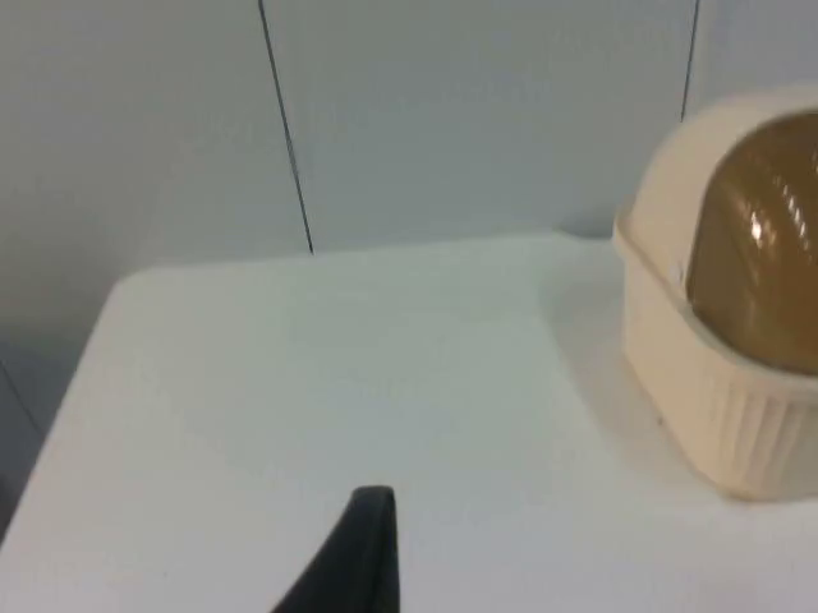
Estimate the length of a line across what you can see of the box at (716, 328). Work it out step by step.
Actual size ~ 26.6 cm
Endpoints: (716, 104), (716, 485)
Apparent size = 485 - 104 = 381 px
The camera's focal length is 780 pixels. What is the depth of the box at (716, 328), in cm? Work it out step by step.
Distance = focal length * actual size / apparent size = 780 * 26.6 / 381 = 54.5 cm
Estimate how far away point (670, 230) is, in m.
0.564
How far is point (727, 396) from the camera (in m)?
0.510
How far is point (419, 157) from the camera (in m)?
0.817
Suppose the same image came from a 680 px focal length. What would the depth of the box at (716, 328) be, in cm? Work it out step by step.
Distance = focal length * actual size / apparent size = 680 * 26.6 / 381 = 47.5 cm
